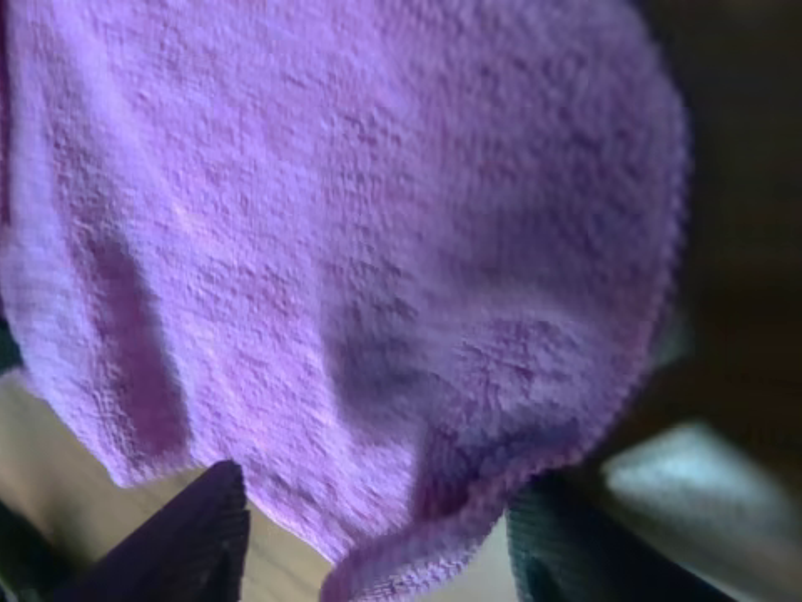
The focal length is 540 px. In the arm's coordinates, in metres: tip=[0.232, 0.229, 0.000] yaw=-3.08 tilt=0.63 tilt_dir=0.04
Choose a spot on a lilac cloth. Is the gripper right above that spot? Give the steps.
Lilac cloth: pixel (309, 209)
Going straight down, the gripper lands at: (396, 469)
Gap right in the picture ≈ -0.020 m
Gap up in the picture ≈ 0.046 m
Picture right, in the arm's axes = (cos(yaw), sin(yaw)) = (cos(-3.08), sin(-3.08)) = (-0.998, -0.062)
Picture up, in the arm's axes = (-sin(yaw), cos(yaw)) = (0.062, -0.998)
Move = gap right * picture right + gap up * picture up = -0.020 * (-0.998, -0.062) + 0.046 * (0.062, -0.998) = (0.023, -0.045) m
New position = tip + move = (0.232, 0.229) + (0.023, -0.045) = (0.255, 0.184) m
Distance to move = sqrt(0.023^2 + (-0.045)^2) = 0.051 m
Lined up (within 0.02 m)? 0.051 >= 0.02, so no
